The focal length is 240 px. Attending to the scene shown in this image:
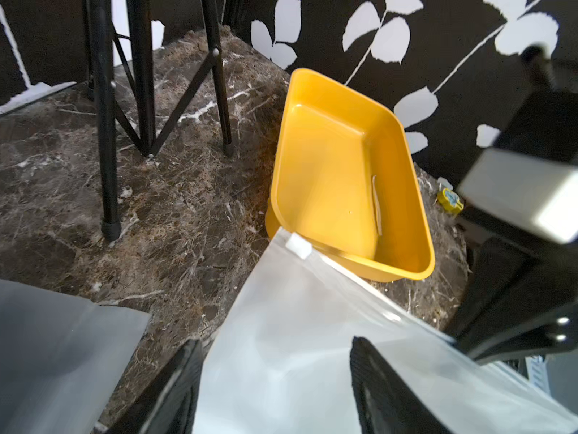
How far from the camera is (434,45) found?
0.510 metres

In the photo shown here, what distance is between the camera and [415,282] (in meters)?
0.422

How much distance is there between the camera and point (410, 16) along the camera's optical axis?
49.5 centimetres

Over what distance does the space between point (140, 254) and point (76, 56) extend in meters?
0.309

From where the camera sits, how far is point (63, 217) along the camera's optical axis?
0.251m

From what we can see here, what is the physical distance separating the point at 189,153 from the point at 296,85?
0.247m

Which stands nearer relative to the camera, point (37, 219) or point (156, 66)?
point (37, 219)

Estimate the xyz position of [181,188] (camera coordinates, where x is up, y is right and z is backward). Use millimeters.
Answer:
(36, -150, -325)

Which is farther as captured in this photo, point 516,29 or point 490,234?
point 516,29

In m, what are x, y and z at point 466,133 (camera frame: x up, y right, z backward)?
(0.183, 0.409, -0.589)

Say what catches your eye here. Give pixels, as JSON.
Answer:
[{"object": "zip-top bag", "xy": [288, 330]}]

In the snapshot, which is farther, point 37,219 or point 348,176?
point 348,176

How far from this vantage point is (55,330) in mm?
182

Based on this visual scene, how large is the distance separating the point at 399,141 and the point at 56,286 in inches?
21.93

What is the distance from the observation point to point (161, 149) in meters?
0.342

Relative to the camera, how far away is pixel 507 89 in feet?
1.684

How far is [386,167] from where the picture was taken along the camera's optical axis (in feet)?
1.625

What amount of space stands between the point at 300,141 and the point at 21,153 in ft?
1.318
